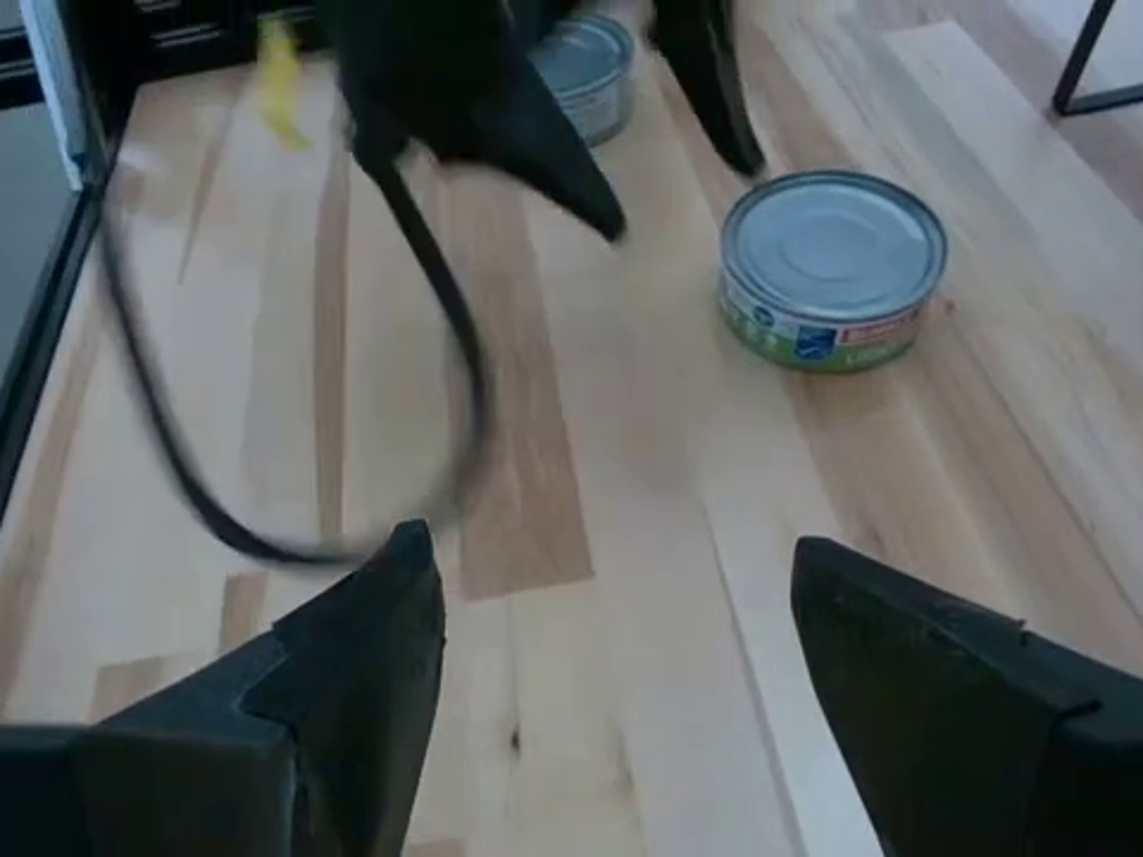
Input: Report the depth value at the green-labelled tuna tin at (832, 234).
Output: Roughly 30.5 cm from the viewpoint.
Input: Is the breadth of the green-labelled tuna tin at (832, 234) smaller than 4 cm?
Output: no
